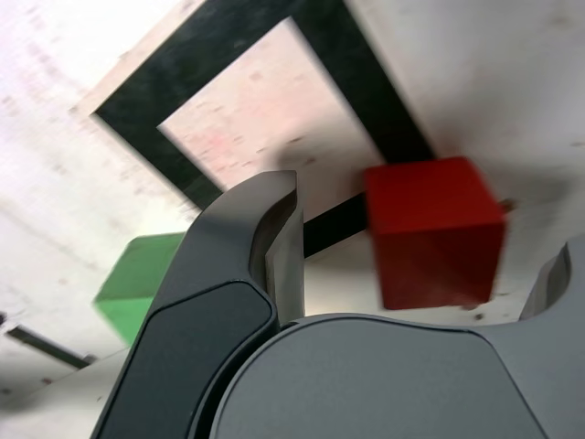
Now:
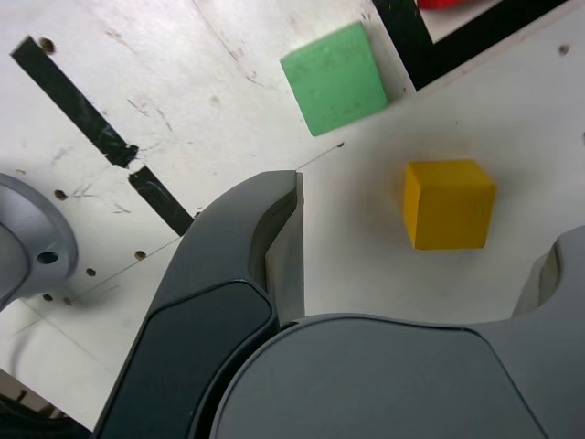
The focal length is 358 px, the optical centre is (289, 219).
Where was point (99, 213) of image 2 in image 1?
out of view
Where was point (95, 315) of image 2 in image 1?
[26, 415]
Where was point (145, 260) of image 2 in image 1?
[54, 383]
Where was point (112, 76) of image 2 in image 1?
out of view
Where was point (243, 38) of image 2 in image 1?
[68, 236]
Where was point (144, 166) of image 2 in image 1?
[18, 326]
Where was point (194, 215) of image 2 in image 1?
[85, 356]
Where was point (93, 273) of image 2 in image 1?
[9, 391]
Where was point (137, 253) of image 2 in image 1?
[44, 379]
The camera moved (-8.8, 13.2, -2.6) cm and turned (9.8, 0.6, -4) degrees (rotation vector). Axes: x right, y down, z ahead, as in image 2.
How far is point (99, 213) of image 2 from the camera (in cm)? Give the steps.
Same point in image 1: out of view, so can't triangulate
Depth ≈ 26.7 cm
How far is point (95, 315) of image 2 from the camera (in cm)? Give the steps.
Same point in image 1: (26, 415)
Lens distortion: small
With the camera's turn undone = (26, 415) rotated by (-9.8, -0.6, 4) degrees = (-28, 483)
Parallax in y = 483 - 315 = 168 px
Pixels from centre = 483 - 219 = 264 px
Depth = (focal length * move down - pixels from centre * move ahead) / parallax = (358 * 13.2 - 264 * (-2.6)) / 168 = (4725.6 - (-686.4)) / 168 = 5412 / 168 = 32.2 cm
